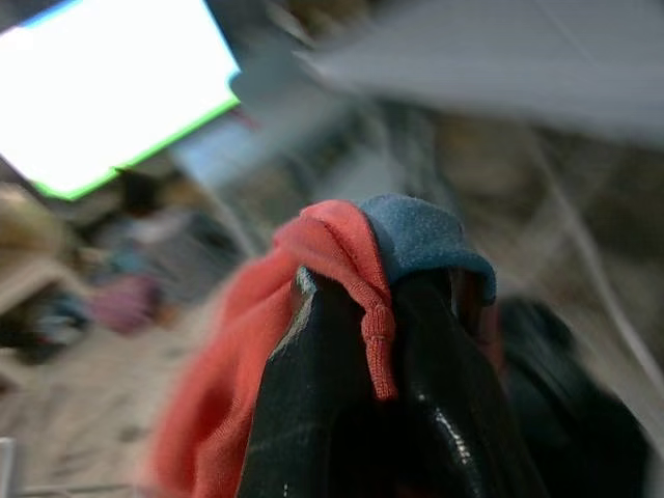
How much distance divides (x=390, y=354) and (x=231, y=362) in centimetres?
5.3

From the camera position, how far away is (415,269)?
7.7cm

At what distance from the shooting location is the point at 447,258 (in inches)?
3.15

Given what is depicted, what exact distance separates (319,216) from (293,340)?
0.040 meters

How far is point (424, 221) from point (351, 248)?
0.057ft

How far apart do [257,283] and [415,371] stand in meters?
0.063

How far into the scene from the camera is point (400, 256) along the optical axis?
0.078 m

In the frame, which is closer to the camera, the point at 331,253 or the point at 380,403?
the point at 380,403

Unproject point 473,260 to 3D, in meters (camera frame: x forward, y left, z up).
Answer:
(0.083, -0.027, -0.002)

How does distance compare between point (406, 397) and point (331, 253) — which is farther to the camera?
point (331, 253)

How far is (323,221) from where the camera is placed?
0.309 ft

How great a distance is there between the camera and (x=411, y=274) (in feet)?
0.249

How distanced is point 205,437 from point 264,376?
0.145 feet

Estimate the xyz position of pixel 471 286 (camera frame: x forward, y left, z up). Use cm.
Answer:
(8.8, -2.8, -0.8)

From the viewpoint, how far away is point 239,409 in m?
0.093

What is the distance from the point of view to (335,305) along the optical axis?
6.7 centimetres

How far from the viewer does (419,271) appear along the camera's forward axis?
0.077 metres

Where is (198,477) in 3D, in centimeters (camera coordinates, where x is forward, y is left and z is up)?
(9.1, 3.0, -4.9)

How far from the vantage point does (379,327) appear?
0.210 feet

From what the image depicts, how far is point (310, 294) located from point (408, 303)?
0.016 m
